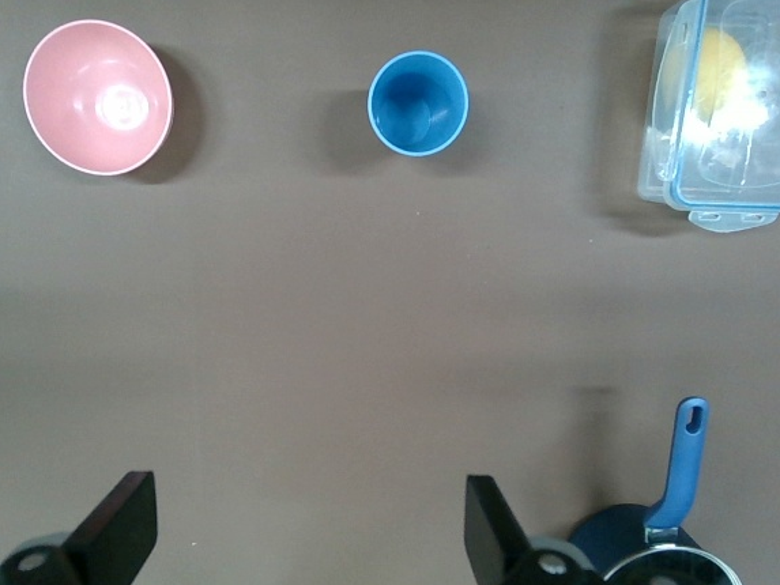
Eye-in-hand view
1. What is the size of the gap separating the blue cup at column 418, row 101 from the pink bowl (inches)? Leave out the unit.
7.3
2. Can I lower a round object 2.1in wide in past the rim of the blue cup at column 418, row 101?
Yep.
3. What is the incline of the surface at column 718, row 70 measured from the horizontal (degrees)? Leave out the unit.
9
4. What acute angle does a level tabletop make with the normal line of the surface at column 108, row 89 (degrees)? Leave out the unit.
80
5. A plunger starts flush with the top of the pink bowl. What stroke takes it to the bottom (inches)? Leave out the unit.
1.5
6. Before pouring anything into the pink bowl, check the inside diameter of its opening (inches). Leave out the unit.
4.9
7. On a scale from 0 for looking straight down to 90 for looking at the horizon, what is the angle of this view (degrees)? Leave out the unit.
13
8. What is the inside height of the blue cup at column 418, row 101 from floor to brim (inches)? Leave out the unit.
3.9
